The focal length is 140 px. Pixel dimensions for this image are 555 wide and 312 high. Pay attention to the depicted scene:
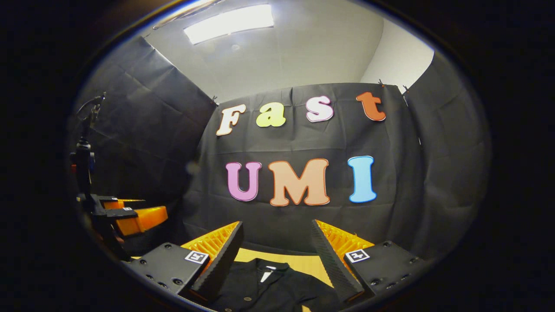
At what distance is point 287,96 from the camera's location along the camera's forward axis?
986 mm

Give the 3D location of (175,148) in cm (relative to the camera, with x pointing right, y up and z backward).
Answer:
(-75.0, 18.3, -88.1)

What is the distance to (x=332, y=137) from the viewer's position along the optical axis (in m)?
0.800

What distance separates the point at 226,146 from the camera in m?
1.064

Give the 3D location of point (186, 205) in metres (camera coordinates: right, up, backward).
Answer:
(-0.787, -0.360, -1.060)

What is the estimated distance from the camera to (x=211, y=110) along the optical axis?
1183 mm

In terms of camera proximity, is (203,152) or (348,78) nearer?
(203,152)

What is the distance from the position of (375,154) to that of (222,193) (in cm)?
105.6

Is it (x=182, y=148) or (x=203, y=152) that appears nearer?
(x=182, y=148)

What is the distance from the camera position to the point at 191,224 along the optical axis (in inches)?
40.15

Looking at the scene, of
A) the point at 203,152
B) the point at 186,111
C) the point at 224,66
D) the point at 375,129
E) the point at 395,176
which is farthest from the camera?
the point at 224,66

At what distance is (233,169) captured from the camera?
3.252 feet

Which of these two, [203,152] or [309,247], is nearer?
[309,247]

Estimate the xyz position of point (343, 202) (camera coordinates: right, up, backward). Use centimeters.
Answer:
(38.1, -20.3, -70.5)

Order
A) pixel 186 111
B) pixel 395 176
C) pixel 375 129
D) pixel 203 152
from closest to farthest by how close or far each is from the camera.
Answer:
1. pixel 395 176
2. pixel 375 129
3. pixel 186 111
4. pixel 203 152

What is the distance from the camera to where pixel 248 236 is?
84.8 cm

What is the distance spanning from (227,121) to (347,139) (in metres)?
0.947

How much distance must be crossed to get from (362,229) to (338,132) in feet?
2.213

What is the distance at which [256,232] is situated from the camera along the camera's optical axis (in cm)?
83.6

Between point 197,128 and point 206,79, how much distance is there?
141.6 centimetres

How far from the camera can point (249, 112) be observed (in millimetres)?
1071

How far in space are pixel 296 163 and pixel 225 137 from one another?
638mm

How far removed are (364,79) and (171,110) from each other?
2414mm
